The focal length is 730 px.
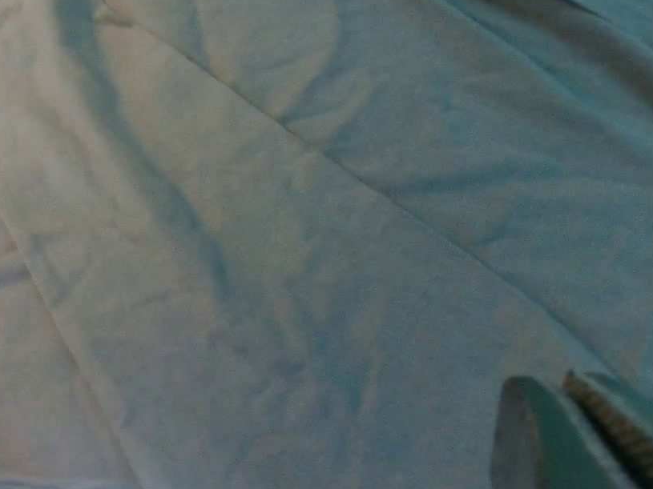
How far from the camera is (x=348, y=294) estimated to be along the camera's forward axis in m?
0.348

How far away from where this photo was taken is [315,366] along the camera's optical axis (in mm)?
334

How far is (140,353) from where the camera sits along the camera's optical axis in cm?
34.5

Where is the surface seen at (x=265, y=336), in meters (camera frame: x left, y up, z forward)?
(0.029, -0.044, 0.343)

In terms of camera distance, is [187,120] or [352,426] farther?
[187,120]

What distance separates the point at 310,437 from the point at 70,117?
0.761ft

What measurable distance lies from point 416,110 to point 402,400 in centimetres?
15.4

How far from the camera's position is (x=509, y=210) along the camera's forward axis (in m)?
0.361

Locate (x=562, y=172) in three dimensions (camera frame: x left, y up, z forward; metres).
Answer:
(-0.117, 0.036, 0.368)

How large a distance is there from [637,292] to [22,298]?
0.296m

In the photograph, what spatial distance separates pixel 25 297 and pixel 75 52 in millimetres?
154

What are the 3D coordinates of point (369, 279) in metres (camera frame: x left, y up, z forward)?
(-0.021, -0.017, 0.351)

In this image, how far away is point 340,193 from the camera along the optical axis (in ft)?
1.221

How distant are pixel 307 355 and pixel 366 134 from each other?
0.122 meters

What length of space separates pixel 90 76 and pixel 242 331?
0.186 metres

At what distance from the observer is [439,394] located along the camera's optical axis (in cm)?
32.4

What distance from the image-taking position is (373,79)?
0.396 metres

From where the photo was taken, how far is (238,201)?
0.378 metres

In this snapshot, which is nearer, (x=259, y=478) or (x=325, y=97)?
(x=259, y=478)

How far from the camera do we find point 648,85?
38.6 cm
